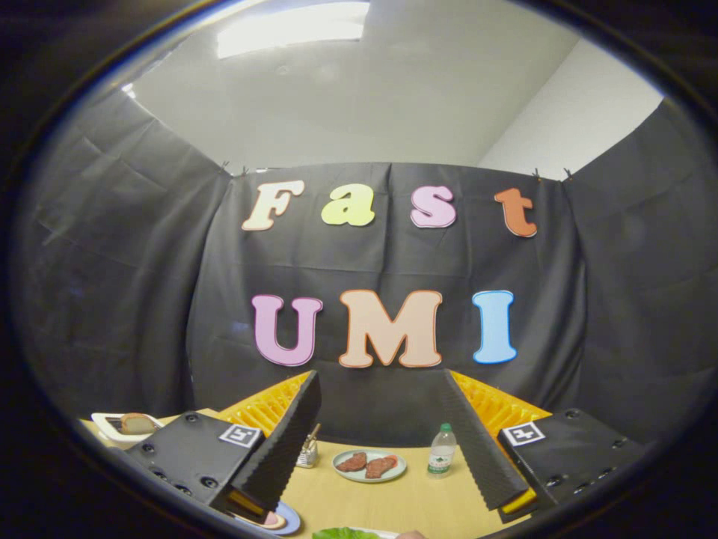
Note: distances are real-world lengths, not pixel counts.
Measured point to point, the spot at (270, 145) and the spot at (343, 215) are one hundred ninety-four centimetres apart.
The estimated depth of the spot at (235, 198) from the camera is one hundred seventeen centimetres.
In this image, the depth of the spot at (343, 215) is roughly one hundred three centimetres.
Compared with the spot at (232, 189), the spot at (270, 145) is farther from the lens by one hundred centimetres.
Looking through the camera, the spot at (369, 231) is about ninety-eight centimetres away.
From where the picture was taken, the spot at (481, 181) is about one hundred one centimetres away.
